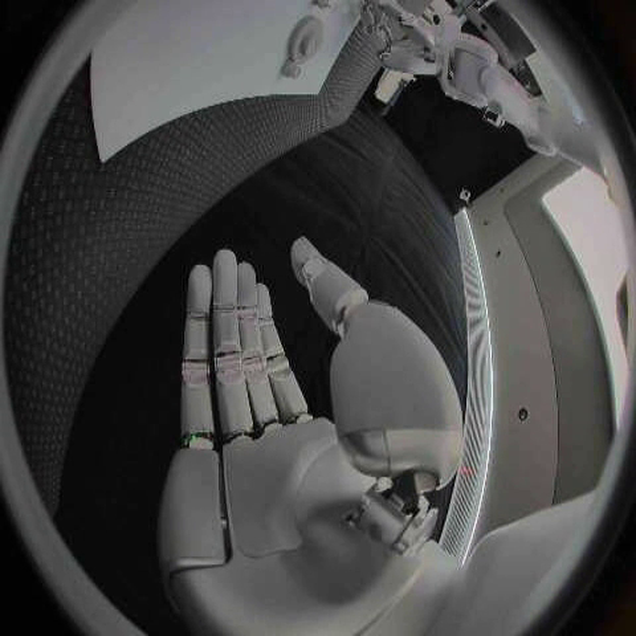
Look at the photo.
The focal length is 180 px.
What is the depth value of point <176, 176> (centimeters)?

Its depth is about 12.8 cm.

